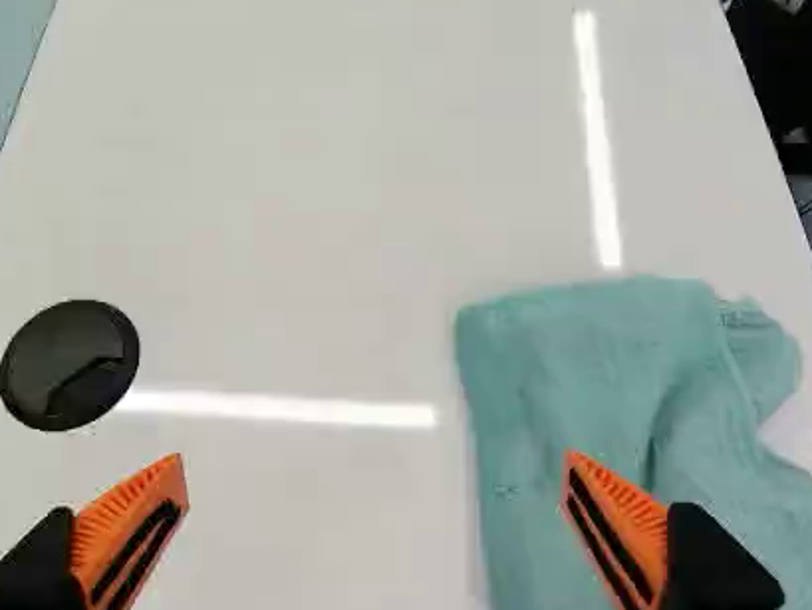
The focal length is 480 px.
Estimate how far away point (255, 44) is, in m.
0.41
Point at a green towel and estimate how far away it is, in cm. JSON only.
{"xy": [652, 376], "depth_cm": 27.5}
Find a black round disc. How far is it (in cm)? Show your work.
Location: (68, 362)
Opposite edges: (0, 365), (135, 365)
Apparent span = 135 - 0 = 135 px
Physical span ~ 8.9 cm
Distance from the camera = focal length * physical span / apparent span = 480 * 8.9 / 135 = 31.6 cm
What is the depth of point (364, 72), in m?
0.39
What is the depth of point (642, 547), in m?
0.12
